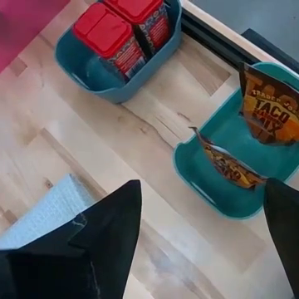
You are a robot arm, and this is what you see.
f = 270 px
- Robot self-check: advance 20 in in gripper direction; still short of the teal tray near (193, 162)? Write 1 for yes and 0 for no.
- 0
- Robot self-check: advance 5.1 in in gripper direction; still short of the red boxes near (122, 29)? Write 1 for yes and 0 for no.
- 1
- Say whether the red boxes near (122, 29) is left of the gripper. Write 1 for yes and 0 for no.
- 1
